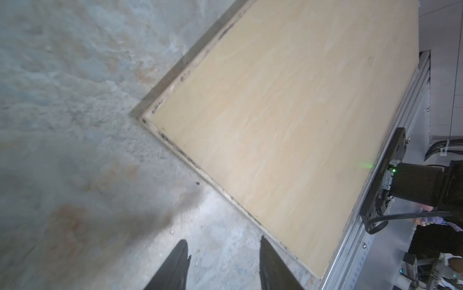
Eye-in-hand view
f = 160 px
lateral correction for the board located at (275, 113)	right: 4.3 cm
the board forward separation from the fingertips along the tool axis	7.5 cm
vertical aim offset for the board, gripper frame	up: 5.3 cm
